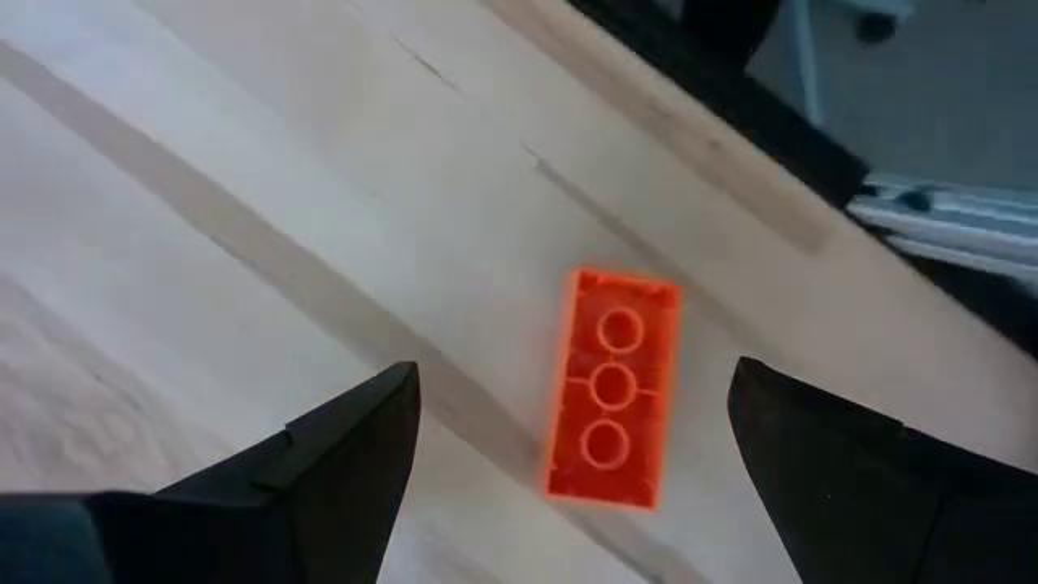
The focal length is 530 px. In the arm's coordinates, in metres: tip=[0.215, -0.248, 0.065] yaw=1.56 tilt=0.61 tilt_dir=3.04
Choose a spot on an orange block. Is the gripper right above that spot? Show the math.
Orange block: pixel (604, 455)
Where the gripper would land: (545, 405)
Gap right in the picture ≈ 0.016 m
Gap up in the picture ≈ -0.015 m
Picture right, in the arm's axes = (cos(yaw), sin(yaw)) = (cos(1.56), sin(1.56)) = (0.011, 1.000)
Picture up, in the arm's axes = (-sin(yaw), cos(yaw)) = (-1.000, 0.011)
Move = gap right × picture right + gap up × picture up = 0.016 × (0.011, 1.000) + (-0.015) × (-1.000, 0.011) = (0.015, 0.016) m
New position = tip + move = (0.215, -0.248) + (0.015, 0.016) = (0.230, -0.232) m
Length of the move = √(0.015² + 0.016²) = 0.022 m
Lined up (within 0.02 m)? 0.022 ≥ 0.02, so no
